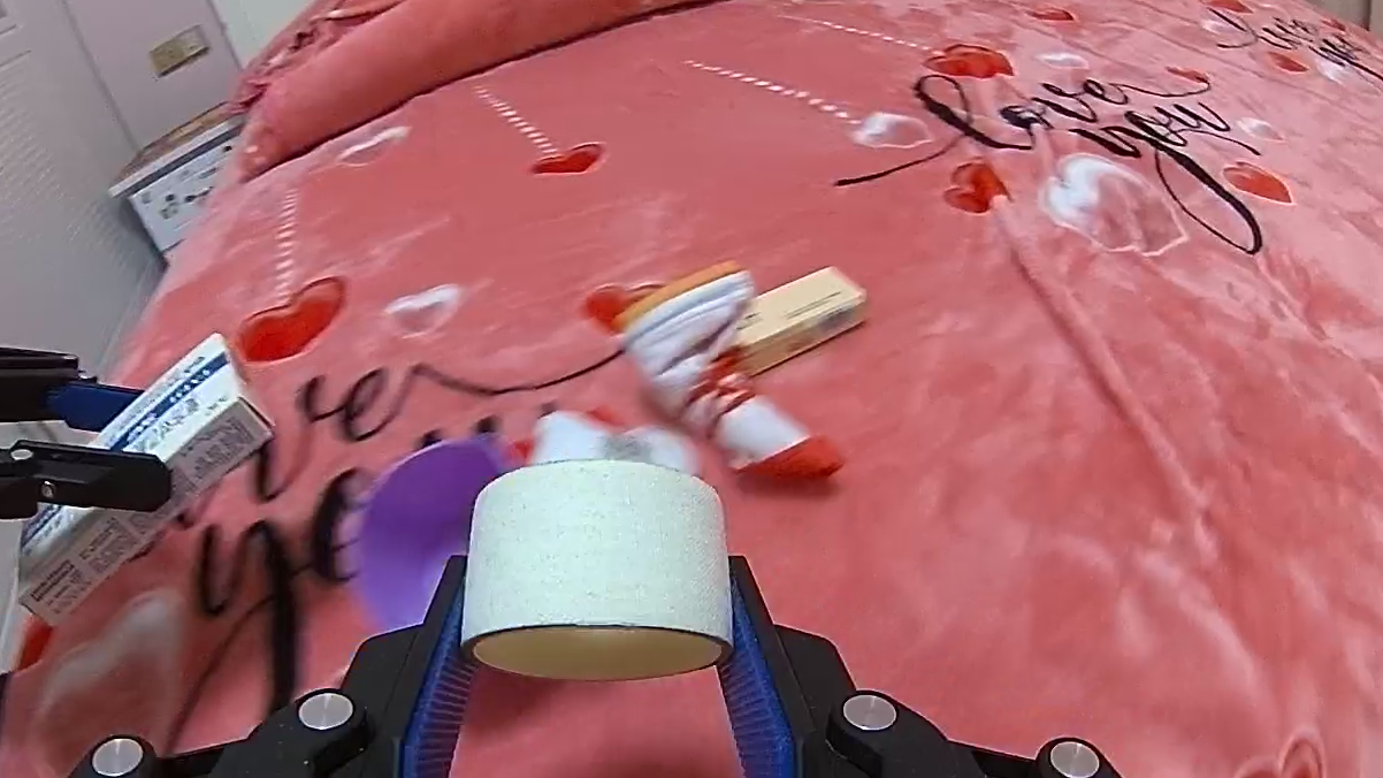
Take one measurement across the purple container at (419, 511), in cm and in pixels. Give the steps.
Actual size ≈ 6.0 cm
Opposite edges: (370, 608), (462, 439)
Size in pixels = √((462 − 370)² + (608 − 439)²) = 192 px
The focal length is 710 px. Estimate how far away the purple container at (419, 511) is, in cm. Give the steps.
Distance from the camera = focal length × actual size / size in pixels = 710 × 6.0 / 192 = 22.2 cm
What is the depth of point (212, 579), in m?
0.285
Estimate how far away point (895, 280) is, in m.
0.314
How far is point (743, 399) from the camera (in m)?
0.249
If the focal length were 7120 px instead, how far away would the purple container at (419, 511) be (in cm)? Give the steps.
Distance from the camera = focal length × actual size / size in pixels = 7120 × 6.0 / 192 = 222.5 cm
